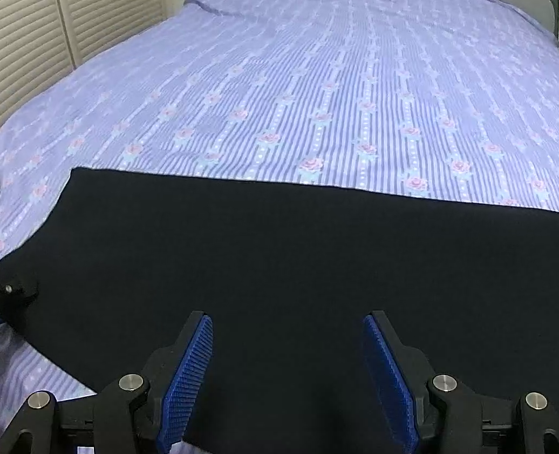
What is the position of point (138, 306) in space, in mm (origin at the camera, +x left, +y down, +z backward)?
(103, 58, -223)

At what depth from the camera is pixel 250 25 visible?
722mm

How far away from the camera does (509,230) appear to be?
22.6cm

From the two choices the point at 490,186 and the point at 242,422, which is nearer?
the point at 242,422

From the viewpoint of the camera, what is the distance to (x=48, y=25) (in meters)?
0.990

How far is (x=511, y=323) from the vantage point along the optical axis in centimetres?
18.4

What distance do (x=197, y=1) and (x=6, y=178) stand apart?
3.321 feet

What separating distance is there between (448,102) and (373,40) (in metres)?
0.287

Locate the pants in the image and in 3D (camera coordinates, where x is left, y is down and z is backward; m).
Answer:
[336,289], at (-0.038, 0.042, -0.219)

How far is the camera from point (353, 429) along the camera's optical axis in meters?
0.163

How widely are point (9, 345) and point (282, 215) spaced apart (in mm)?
263

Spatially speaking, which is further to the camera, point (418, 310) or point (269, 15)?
point (269, 15)

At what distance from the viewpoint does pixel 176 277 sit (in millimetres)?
237

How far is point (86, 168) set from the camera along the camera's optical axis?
0.336 meters

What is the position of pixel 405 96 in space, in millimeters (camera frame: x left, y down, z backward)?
(-175, -183, -416)

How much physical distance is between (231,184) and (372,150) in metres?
0.151

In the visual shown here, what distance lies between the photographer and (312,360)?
0.193 meters

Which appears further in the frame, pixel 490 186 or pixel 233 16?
pixel 233 16
